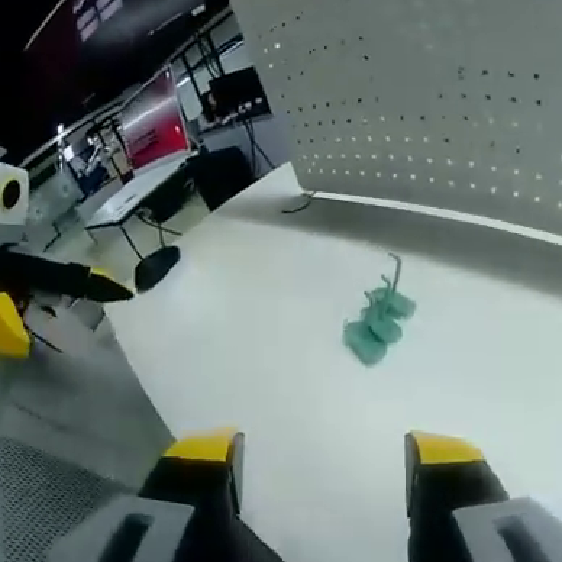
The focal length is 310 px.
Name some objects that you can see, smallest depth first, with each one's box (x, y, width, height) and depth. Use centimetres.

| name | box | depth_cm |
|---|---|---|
| white table | [85, 151, 109, 105] | 57.8 |
| red display screen | [120, 70, 70, 99] | 64.6 |
| black chair | [187, 148, 68, 62] | 245.5 |

